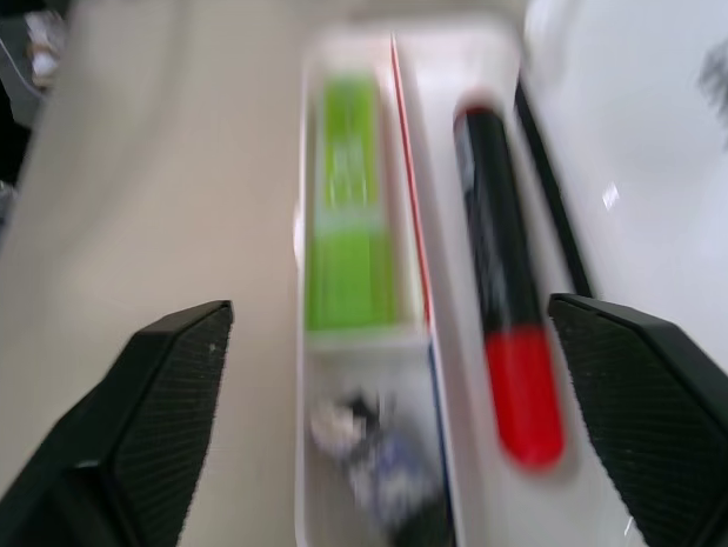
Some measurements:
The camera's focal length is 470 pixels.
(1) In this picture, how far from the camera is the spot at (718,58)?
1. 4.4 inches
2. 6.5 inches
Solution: 1
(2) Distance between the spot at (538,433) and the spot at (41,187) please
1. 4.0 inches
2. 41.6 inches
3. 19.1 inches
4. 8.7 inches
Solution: 4
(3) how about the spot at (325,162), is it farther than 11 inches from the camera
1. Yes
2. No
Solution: 2
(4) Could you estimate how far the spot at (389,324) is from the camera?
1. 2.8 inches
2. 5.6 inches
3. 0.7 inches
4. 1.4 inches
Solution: 2
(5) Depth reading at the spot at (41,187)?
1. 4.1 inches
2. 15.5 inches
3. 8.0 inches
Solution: 3
